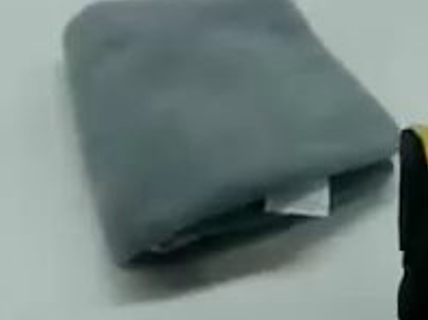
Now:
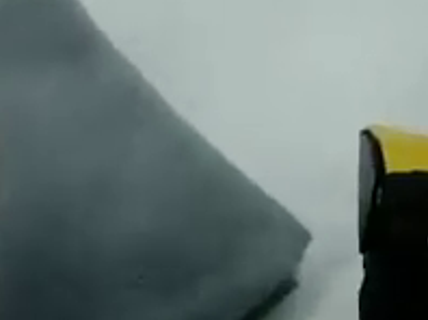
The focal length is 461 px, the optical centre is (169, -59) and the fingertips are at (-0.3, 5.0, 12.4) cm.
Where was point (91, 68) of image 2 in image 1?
[302, 40]
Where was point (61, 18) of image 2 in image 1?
[287, 12]
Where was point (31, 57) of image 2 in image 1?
[269, 27]
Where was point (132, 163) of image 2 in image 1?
[323, 85]
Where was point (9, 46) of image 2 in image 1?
[256, 20]
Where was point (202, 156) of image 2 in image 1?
[357, 89]
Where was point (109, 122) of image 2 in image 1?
[311, 67]
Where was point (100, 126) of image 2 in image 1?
[306, 68]
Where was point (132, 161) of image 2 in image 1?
[323, 84]
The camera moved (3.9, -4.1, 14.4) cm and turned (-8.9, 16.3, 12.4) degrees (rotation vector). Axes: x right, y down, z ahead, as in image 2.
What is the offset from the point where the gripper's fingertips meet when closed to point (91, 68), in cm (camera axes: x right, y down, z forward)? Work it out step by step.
In image 1: (302, 40)
Lens distortion: small
With the camera's turn undone = (302, 40) rotated by (8.9, -16.3, -12.4) degrees = (176, -51)
Disparity in y = -51 - 68 = -119 px
Pixels from centre = -51 - (-59) = 8 px
Depth = (focal length * move down - pixels from centre * move ahead) / disparity = (461 * (-4.1) - 8 * 14.4) / (-119) = (-1890.1 - 115.2) / (-119) = -2005.3 / (-119) = 16.9 cm
Right of the camera ≈ -2.9 cm
Down from the camera ≈ 4.8 cm
From the fingertips = (right, down, depth) - fingertips = (-2.9, 4.8, 16.9) - (-0.3, 5.0, 12.4) = (-2.6, -0.2, 4.5) cm
Between the fingers? no
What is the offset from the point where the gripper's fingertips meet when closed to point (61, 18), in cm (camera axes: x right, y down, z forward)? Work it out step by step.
In image 1: (287, 12)
Lens distortion: too large to triangulate
Depth ≈ 18.9 cm
Right of the camera ≈ -4.6 cm
Down from the camera ≈ 3.3 cm
From the fingertips = (right, down, depth) - fingertips = (-4.6, 3.3, 18.9) - (-0.3, 5.0, 12.4) = (-4.3, -1.7, 6.5) cm
Between the fingers? no
